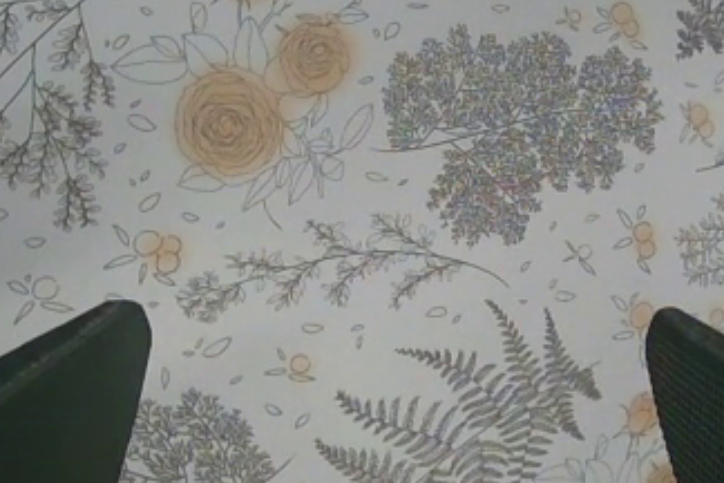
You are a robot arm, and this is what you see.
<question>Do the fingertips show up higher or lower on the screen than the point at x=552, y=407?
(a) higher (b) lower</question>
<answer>(a)</answer>
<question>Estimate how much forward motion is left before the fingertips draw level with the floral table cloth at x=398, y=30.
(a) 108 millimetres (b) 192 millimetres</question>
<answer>(b)</answer>
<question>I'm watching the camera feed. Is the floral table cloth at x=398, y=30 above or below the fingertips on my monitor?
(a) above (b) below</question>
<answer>(a)</answer>
